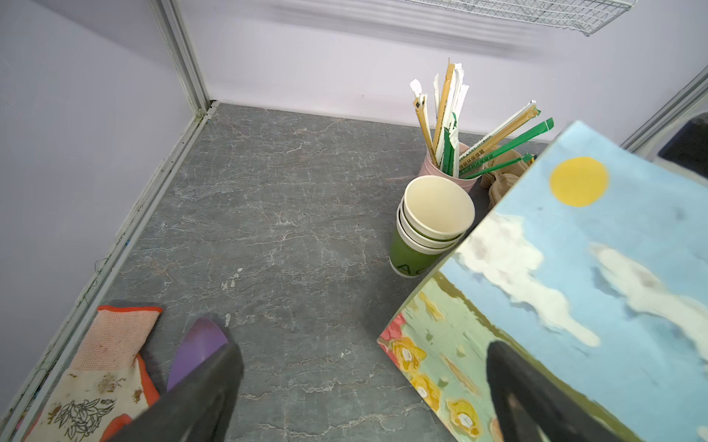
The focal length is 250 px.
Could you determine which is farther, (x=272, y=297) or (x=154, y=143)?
(x=154, y=143)

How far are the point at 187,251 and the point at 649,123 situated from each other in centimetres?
114.5

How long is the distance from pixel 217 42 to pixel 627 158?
2.272ft

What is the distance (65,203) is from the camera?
13.79 inches

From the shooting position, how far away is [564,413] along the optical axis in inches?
2.42

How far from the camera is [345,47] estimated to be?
0.550m

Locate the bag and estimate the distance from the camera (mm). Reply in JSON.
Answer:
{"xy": [574, 286], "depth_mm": 163}

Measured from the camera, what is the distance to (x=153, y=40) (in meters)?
0.477

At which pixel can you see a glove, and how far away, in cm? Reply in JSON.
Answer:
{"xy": [103, 364], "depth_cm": 28.2}

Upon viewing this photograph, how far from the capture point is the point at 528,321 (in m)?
0.174

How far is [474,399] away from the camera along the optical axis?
22.5 centimetres

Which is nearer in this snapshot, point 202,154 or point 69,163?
point 69,163

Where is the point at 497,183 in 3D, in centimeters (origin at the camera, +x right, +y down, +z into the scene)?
(26.6, -6.2, 47.8)

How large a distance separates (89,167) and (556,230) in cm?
59.0

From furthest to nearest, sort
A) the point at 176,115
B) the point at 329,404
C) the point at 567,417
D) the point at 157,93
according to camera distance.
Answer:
the point at 176,115, the point at 157,93, the point at 329,404, the point at 567,417

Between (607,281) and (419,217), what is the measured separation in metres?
0.168

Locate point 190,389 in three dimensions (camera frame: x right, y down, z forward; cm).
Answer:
(-4.7, 4.5, 7.0)

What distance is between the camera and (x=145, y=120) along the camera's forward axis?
0.477 m

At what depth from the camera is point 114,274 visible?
365 millimetres
